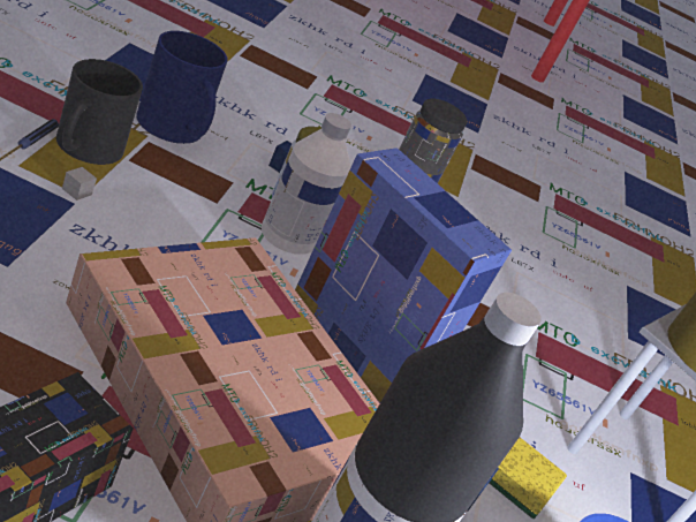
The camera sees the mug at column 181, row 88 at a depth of 1120mm.
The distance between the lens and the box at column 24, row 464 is 643mm.
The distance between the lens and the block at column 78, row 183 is 994mm.
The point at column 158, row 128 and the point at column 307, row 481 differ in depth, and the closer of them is the point at column 307, row 481.
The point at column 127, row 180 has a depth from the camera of 1067mm.
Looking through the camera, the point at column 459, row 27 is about 1903mm away.
